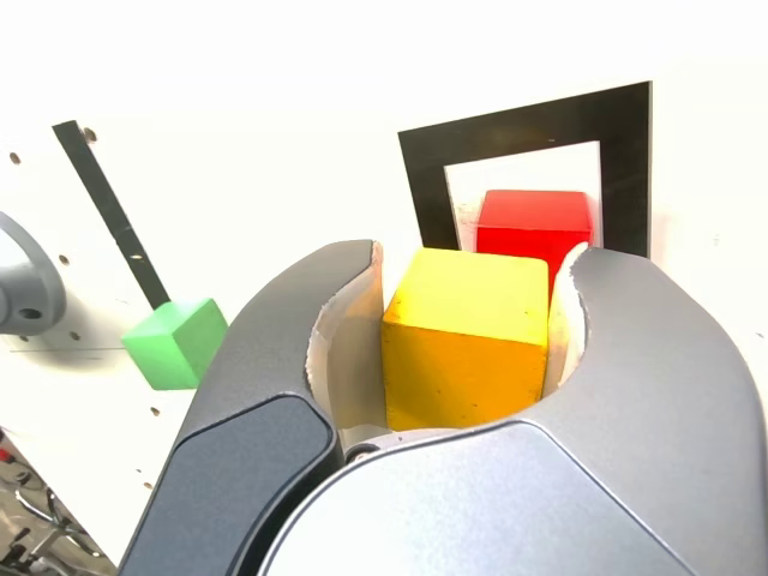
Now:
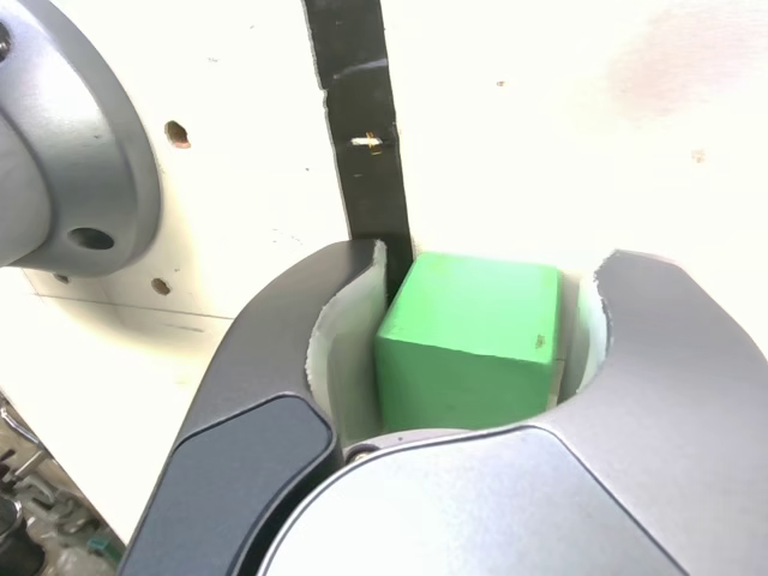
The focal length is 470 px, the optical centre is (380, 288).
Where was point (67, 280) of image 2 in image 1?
[26, 339]
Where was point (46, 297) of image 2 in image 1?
[16, 352]
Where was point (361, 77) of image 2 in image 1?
[125, 232]
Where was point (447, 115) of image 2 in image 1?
[158, 244]
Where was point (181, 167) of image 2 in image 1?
[68, 274]
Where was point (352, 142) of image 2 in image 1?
[131, 257]
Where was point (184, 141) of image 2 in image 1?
[67, 262]
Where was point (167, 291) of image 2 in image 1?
[78, 338]
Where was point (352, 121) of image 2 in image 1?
[128, 249]
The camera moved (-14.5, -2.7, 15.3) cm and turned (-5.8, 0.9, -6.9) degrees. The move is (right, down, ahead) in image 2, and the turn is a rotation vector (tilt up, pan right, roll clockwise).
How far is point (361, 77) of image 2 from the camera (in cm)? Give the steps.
In image 1: (125, 232)
Lens distortion: small
Without the rotation = (125, 232) rotated by (5.8, -0.9, 6.9) degrees = (122, 151)
Disparity in x = 122 − 361 = -239 px
Pixels from centre = 122 − 380 = -258 px
Depth = (focal length × move right − pixels from centre × move ahead) ÷ disparity = (470 × (-14.5) − (-258) × 15.3) ÷ (-239) = (-6815 − (-3947.4)) ÷ (-239) = -2867.6 ÷ (-239) = 12.0 cm
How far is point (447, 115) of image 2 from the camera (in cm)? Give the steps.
In image 1: (158, 244)
Lens distortion: small
Without the rotation = (158, 244) rotated by (5.8, -0.9, 6.9) degrees = (155, 167)
Disparity in x = 155 − 447 = -292 px
Pixels from centre = 155 − 380 = -225 px
Depth = (focal length × move right − pixels from centre × move ahead) ÷ disparity = (470 × (-14.5) − (-225) × 15.3) ÷ (-292) = (-6815 − (-3442.5)) ÷ (-292) = -3372.5 ÷ (-292) = 11.5 cm
